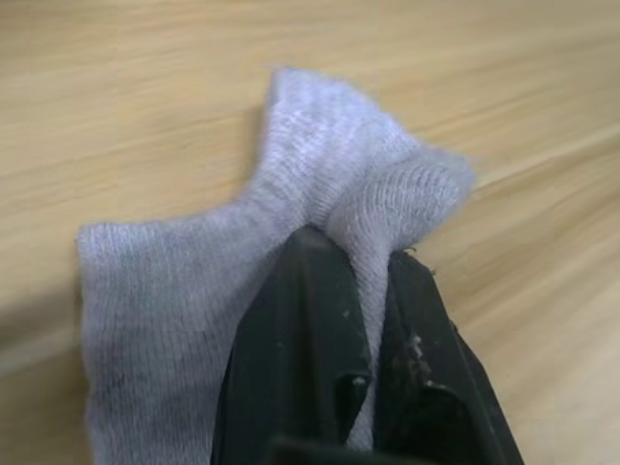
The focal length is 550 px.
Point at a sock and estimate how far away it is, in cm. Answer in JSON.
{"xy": [170, 286], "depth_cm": 9.1}
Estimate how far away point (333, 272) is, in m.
0.073
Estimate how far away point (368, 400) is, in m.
0.069
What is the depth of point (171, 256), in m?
0.094
